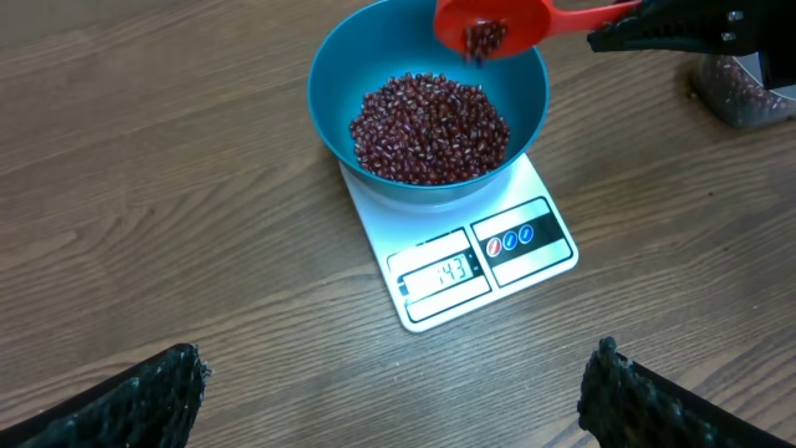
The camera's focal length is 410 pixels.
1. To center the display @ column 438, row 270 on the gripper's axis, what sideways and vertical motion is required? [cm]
You'd move 3.1cm right and 10.0cm down.
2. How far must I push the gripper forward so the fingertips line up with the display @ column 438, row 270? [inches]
Close to 7.8in.
